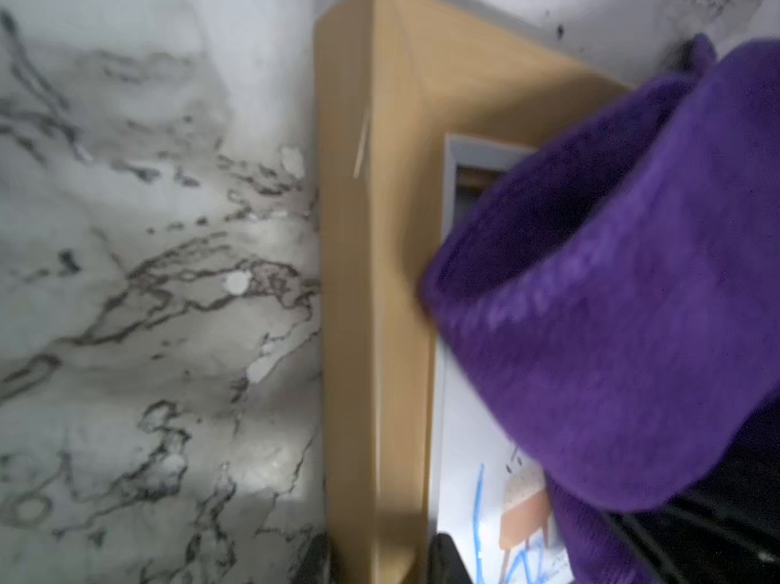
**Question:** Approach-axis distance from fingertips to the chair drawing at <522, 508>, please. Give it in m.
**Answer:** 0.025 meters in the pointing direction.

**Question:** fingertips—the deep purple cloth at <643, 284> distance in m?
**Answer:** About 0.080 meters straight-line.

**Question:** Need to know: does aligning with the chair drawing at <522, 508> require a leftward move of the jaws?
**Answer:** No.

